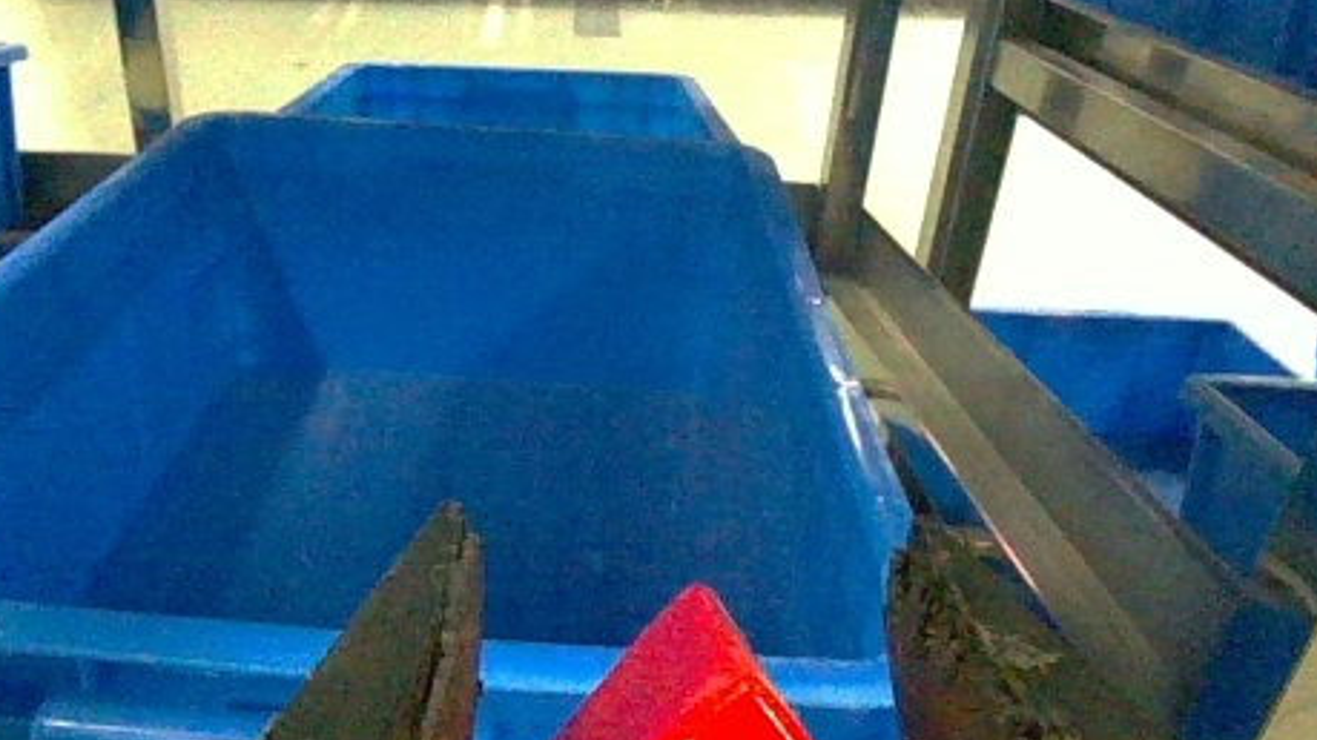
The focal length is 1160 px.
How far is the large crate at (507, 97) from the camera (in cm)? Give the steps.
Physical span ≈ 33.0 cm
Opposite edges: (321, 86), (716, 110)
Apparent span = √((716 - 321)² + (110 - 86)²) = 396 px
Distance from the camera = focal length · physical span / apparent span = 1160 · 33.0 / 396 = 96.7 cm
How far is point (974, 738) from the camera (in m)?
0.08
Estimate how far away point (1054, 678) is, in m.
0.07
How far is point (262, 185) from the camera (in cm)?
67.5
